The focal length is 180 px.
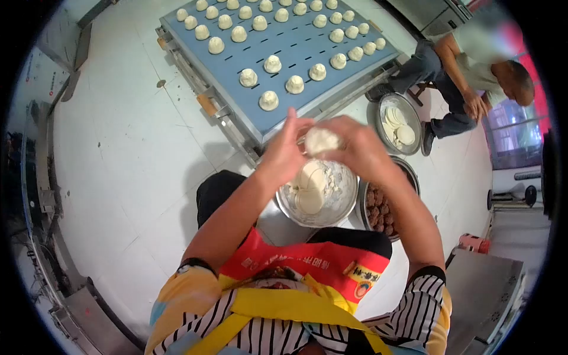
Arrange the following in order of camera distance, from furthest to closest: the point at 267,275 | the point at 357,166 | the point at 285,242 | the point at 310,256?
the point at 285,242
the point at 310,256
the point at 267,275
the point at 357,166

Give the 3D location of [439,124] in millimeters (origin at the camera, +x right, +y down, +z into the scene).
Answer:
(1096, -352, 830)

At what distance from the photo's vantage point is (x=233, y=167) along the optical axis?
86.8 centimetres

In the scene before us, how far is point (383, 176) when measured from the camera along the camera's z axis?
0.227 meters

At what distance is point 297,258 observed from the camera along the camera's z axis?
1.753ft

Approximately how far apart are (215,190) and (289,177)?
393 mm

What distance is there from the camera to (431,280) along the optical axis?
0.175 meters

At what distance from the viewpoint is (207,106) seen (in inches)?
22.36

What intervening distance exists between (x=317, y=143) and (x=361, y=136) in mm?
78

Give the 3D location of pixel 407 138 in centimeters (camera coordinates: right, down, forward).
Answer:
(79.7, -23.0, 90.4)

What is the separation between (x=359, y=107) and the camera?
92.4 cm

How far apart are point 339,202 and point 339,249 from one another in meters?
0.380

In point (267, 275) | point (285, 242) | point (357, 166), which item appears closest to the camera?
point (357, 166)

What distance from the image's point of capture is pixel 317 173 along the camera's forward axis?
2.669 ft

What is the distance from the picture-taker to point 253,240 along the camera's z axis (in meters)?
0.430

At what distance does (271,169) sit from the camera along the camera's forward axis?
0.287m

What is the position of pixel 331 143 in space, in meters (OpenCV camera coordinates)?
(0.083, -0.050, 0.274)

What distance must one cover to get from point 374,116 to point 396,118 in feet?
0.566

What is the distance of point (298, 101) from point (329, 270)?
58.4cm

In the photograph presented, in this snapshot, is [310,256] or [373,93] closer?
[310,256]

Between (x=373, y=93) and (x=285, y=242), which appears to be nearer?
(x=285, y=242)

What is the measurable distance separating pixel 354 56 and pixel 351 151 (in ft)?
2.292

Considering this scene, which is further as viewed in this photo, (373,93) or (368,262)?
(373,93)
